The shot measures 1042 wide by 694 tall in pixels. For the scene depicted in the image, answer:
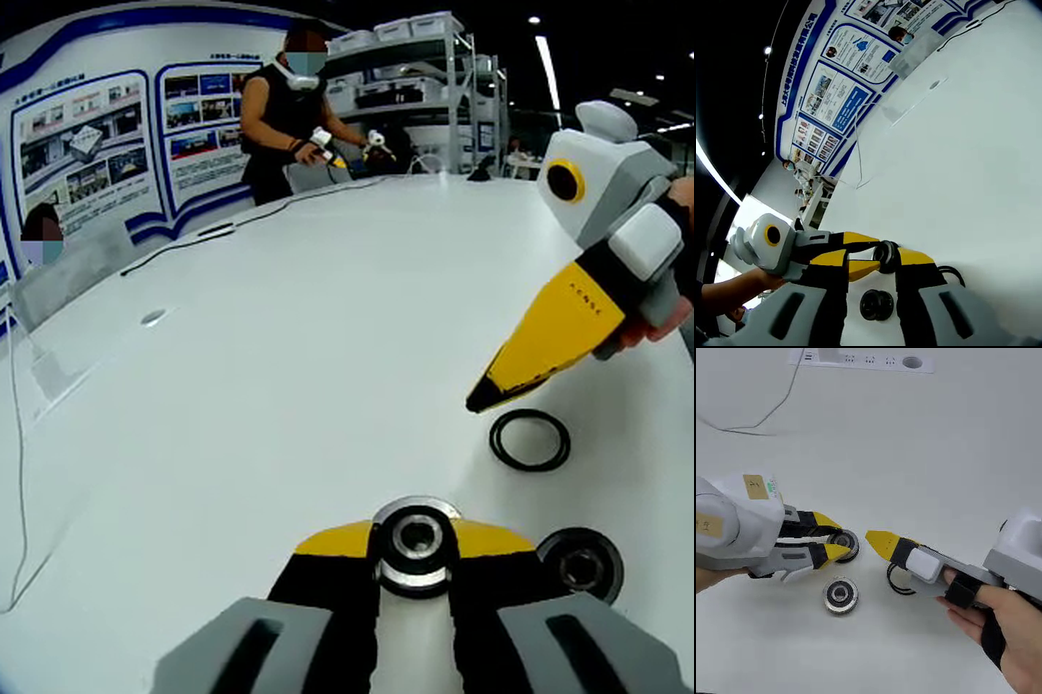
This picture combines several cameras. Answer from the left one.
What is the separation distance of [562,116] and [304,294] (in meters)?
6.46

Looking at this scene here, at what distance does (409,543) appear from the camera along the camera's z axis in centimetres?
11.2

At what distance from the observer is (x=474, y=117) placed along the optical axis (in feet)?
7.29

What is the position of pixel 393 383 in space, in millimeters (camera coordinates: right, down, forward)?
(31, 25, 223)

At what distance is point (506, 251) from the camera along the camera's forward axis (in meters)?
0.42

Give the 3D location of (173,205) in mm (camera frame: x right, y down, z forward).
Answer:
(-1194, -937, 1888)

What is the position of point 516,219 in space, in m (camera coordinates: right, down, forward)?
(0.326, -0.263, 0.576)

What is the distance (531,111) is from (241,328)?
6.31m

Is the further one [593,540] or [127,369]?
[127,369]

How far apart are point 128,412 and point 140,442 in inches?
1.91

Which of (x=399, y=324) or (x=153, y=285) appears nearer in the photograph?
(x=399, y=324)

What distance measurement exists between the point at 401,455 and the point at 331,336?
5.49 inches

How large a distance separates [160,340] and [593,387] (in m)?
0.42

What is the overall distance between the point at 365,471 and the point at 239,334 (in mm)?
205

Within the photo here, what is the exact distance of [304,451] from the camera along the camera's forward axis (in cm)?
18.7

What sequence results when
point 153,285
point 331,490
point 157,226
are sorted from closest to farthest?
1. point 331,490
2. point 153,285
3. point 157,226

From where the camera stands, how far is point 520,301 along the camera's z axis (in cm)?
29.1

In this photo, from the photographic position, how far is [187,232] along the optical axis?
2061mm

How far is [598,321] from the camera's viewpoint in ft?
0.28

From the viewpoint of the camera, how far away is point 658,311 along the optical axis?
0.300 feet

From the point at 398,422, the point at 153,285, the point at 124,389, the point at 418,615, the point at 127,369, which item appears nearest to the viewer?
the point at 418,615

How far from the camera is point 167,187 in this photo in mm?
1796

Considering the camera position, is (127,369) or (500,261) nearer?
(127,369)
